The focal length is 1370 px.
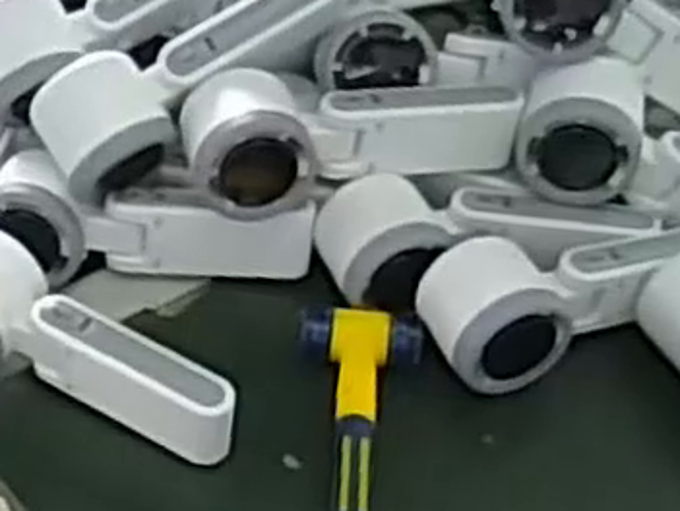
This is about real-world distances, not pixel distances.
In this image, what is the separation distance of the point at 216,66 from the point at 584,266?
19.9 centimetres

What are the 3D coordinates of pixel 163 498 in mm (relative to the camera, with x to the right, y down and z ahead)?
(-78, 108, 601)

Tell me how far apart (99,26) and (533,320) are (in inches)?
10.65

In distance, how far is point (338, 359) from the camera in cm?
64.2

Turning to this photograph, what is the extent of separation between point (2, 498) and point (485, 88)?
1.006 feet

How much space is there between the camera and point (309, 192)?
66.8 centimetres

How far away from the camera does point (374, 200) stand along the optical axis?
2.233ft

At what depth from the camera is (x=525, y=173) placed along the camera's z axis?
690mm

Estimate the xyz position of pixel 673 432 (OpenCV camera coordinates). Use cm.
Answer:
(15.3, 8.3, 64.7)

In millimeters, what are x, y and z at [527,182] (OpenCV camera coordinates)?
(92, -35, 691)

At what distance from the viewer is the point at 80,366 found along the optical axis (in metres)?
0.607

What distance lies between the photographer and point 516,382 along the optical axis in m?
0.649

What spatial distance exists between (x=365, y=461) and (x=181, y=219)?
0.522 feet

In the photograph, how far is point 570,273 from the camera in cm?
65.9

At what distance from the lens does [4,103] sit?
69.4 centimetres

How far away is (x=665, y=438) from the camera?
2.125ft

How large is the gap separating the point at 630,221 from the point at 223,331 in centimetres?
20.7

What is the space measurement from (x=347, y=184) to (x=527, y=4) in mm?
120
